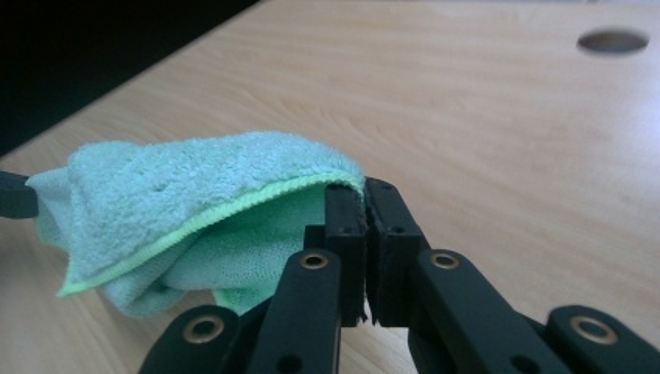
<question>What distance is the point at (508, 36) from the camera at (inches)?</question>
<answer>13.6 inches.</answer>
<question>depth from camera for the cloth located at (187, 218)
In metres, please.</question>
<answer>Close to 0.095 metres.</answer>
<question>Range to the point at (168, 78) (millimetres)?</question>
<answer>Close to 489 millimetres.</answer>
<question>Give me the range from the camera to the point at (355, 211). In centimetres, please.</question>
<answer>Close to 8.9 centimetres.</answer>
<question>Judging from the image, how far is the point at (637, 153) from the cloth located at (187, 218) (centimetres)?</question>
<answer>About 26.6 centimetres apart.</answer>
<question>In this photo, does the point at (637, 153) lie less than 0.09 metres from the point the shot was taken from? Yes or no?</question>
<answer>No</answer>
